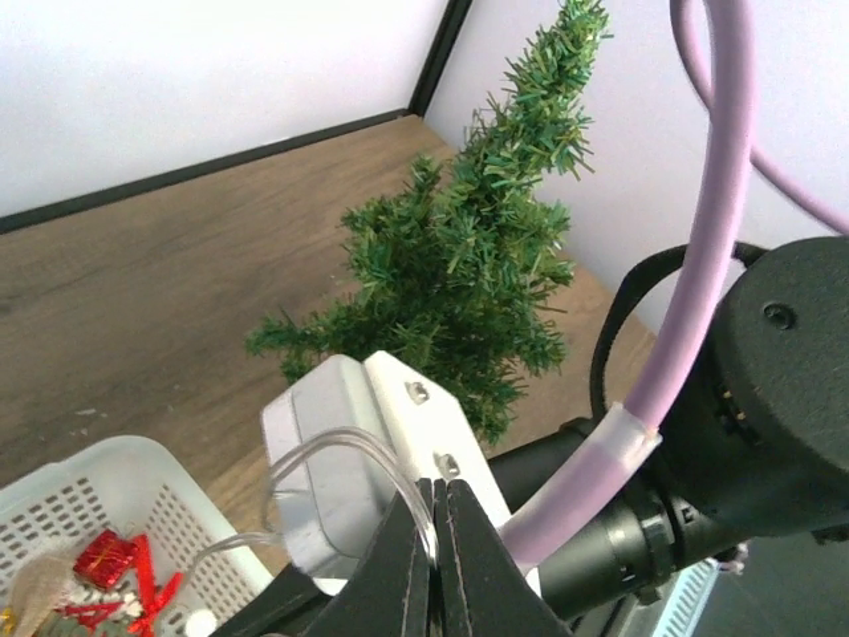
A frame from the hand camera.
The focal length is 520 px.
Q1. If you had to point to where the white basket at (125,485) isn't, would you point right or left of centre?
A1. right

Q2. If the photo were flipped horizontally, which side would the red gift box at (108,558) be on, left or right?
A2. right

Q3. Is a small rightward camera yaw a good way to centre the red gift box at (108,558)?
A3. no

